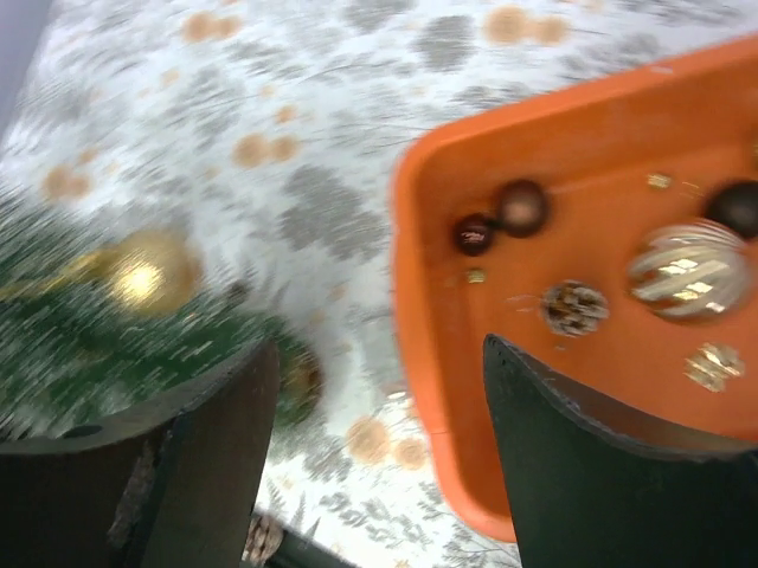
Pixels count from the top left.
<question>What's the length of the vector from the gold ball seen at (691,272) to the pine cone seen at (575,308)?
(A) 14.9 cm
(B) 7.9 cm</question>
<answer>B</answer>
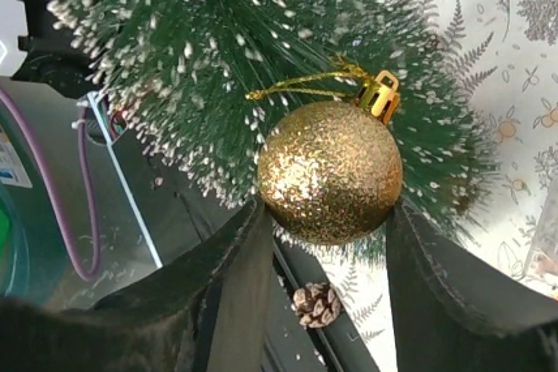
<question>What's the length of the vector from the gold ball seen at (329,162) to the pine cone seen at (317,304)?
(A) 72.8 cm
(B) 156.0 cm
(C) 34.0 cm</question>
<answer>C</answer>
